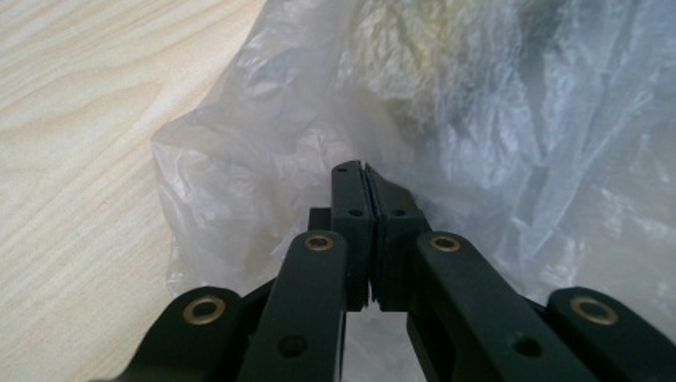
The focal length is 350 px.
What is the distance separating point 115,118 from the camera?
14.5cm

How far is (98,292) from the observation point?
0.12 meters

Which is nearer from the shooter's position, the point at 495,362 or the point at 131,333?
the point at 495,362

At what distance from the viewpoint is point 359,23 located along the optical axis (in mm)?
163

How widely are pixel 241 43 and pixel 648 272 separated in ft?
0.70

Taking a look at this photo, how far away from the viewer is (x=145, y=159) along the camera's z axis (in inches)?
5.57

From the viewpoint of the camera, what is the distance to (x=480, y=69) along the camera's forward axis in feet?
0.52

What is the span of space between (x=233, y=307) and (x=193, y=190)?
0.261ft

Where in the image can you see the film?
(263,183)

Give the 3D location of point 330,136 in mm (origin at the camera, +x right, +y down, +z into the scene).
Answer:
(-3, -25, 157)

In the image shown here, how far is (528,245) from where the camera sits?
154 millimetres

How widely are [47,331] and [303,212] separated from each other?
0.10m

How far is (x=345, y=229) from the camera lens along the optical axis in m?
0.09

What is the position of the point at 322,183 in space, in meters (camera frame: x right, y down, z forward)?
(-0.007, -0.003, 0.151)

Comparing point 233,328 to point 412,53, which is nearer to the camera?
point 233,328

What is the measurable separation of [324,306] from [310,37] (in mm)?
143

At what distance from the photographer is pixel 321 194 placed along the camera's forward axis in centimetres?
14.9
